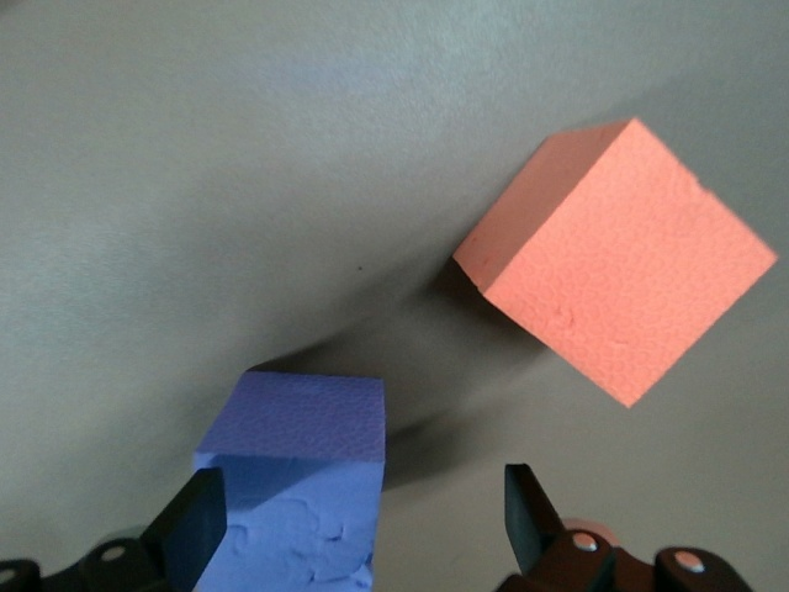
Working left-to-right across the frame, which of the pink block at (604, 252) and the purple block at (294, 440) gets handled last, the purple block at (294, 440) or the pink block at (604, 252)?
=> The pink block
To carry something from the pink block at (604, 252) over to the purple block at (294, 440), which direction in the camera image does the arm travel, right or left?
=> Left
